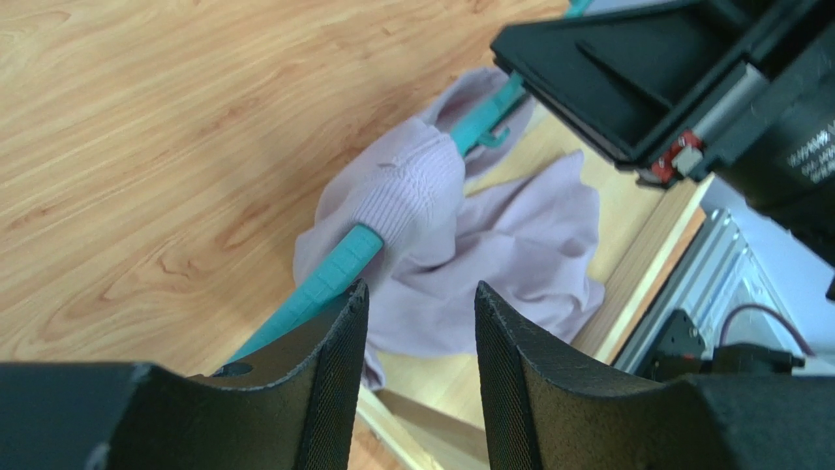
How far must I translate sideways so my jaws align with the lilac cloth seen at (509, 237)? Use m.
0.082 m to the right.
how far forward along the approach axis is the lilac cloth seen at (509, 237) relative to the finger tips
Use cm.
18.3 cm.
